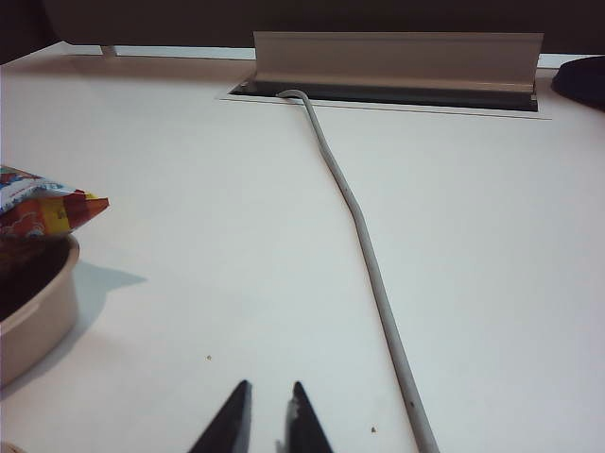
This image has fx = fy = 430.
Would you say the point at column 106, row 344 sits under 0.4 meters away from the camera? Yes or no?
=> Yes.
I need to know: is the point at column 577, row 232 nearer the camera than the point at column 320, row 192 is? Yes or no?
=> Yes.
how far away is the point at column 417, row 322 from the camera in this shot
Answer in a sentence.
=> From the viewpoint of this photo, the point at column 417, row 322 is 0.251 meters away.
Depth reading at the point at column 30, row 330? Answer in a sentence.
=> The range from the camera to the point at column 30, row 330 is 0.227 meters.
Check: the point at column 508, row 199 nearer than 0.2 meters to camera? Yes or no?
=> No.
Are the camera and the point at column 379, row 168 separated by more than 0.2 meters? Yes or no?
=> Yes.
